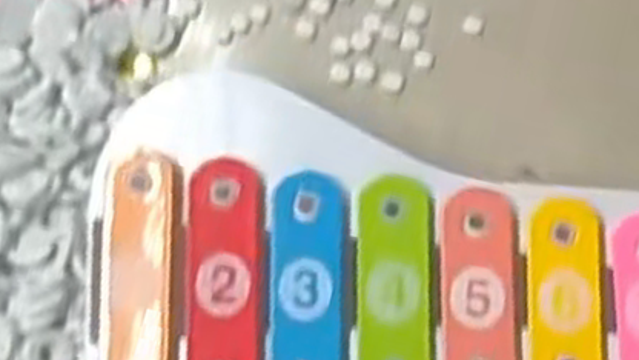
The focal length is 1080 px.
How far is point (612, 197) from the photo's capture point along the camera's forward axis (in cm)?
34.5

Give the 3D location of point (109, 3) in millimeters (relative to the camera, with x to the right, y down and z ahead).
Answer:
(-76, -65, 408)

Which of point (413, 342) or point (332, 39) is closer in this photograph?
point (413, 342)

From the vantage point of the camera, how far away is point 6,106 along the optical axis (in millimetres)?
390

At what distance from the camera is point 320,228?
0.354m

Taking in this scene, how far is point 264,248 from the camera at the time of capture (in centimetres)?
35.6

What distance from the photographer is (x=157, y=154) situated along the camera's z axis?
14.36 inches

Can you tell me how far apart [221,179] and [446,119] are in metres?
0.087

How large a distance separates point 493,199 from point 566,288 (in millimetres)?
37

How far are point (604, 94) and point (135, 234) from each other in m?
0.171

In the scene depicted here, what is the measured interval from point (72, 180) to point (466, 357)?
0.495ft

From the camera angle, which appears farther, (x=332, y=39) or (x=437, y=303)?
(x=332, y=39)

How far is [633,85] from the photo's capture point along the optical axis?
15.05 inches

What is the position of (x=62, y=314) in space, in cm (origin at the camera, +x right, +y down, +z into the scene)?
(-8.6, 4.5, 38.1)

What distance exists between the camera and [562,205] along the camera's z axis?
0.346 m

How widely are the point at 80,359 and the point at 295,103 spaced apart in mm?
112

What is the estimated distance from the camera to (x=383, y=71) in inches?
15.58

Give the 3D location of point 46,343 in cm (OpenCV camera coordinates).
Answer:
(-9.0, 5.4, 37.7)

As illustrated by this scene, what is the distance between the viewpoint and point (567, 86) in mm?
387

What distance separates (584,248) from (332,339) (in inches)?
3.38

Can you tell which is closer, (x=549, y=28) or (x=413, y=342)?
(x=413, y=342)
